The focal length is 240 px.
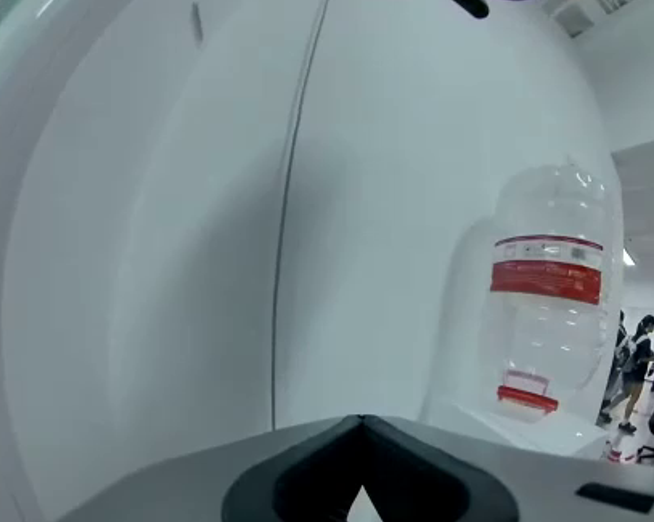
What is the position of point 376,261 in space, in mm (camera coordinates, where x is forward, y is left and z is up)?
(424, -88, 1)

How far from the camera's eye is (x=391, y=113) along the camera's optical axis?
45.5 centimetres

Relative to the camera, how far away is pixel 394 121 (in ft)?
1.492

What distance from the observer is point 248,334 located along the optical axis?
1.197 ft

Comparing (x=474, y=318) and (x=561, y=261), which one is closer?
(x=561, y=261)

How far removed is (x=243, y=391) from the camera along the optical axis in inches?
13.86

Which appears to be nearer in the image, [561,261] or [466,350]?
[561,261]

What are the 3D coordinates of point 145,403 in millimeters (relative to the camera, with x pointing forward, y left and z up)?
(308, 303, -216)

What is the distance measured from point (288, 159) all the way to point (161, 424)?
0.488 meters

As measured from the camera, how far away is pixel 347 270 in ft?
1.350

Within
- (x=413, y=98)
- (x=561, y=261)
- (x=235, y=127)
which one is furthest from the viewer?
(x=413, y=98)

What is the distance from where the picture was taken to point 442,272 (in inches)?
17.89

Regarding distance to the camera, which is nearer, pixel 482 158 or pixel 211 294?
pixel 211 294

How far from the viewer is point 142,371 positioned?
315mm

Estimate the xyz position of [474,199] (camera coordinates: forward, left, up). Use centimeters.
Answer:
(48.4, -32.5, 14.8)

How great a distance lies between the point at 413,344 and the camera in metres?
0.427

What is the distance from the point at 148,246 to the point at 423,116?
568mm

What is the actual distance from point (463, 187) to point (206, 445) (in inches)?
28.07

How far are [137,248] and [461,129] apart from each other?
67.9 cm

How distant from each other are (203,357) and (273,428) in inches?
6.66

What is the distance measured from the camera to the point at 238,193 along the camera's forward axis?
1.245 ft

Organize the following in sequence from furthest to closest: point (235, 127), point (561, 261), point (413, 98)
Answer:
point (413, 98), point (235, 127), point (561, 261)

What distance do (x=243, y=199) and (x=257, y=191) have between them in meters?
0.026
